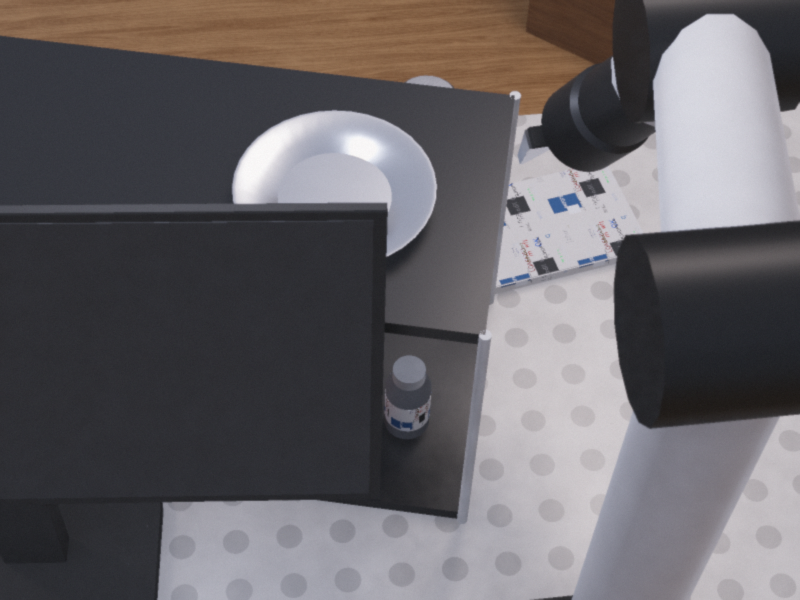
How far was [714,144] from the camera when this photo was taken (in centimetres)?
86.6

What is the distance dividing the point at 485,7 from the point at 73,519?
1.82 meters

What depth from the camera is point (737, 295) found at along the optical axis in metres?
0.74

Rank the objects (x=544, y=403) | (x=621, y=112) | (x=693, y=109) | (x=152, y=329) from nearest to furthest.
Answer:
(x=693, y=109)
(x=152, y=329)
(x=621, y=112)
(x=544, y=403)

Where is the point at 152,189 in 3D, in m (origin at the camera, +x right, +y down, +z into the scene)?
(-0.201, -0.090, 1.213)

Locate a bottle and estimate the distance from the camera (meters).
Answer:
(407, 398), 1.364 meters

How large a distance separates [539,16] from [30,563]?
5.912 ft

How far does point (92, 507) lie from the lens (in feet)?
4.50

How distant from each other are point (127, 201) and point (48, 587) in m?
0.37

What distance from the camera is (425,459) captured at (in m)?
1.41

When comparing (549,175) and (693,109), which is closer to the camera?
(693,109)

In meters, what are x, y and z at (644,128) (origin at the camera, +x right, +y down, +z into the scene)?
(0.184, -0.129, 1.124)

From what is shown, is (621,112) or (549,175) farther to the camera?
(549,175)

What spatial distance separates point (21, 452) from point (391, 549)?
0.37 m

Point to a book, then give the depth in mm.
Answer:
(562, 227), 1573 mm

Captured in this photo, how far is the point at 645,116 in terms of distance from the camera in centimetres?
103.1

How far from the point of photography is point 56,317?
101.3 cm

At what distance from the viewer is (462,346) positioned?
148.1cm

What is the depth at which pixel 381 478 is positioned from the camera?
139.2cm
